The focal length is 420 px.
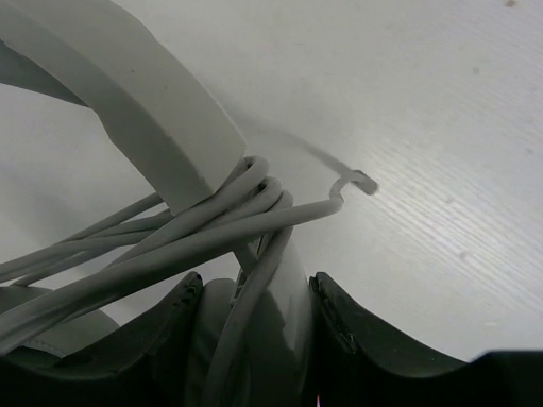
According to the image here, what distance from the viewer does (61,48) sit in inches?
2.77

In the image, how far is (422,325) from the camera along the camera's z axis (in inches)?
12.31

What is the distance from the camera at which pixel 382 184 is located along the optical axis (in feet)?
1.005

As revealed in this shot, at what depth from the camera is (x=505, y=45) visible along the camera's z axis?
28.6 centimetres

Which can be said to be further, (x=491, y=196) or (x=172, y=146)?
(x=491, y=196)

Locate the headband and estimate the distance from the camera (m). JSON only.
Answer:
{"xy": [134, 85], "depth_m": 0.075}

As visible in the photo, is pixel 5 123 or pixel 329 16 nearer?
pixel 329 16

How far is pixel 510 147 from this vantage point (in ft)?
0.957

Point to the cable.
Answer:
(203, 236)

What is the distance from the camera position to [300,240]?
31.8 cm

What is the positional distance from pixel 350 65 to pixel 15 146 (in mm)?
278

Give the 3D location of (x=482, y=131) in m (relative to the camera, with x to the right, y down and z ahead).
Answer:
(0.147, -0.050, 0.293)

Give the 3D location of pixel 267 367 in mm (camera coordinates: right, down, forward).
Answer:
(-1, 35, 89)

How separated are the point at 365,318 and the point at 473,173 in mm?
238

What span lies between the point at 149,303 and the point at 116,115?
279 mm

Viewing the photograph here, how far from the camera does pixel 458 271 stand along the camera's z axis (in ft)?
1.001

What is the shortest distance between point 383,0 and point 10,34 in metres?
0.278

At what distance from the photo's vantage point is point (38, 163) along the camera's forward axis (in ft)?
1.122

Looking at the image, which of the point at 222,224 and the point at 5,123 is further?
the point at 5,123
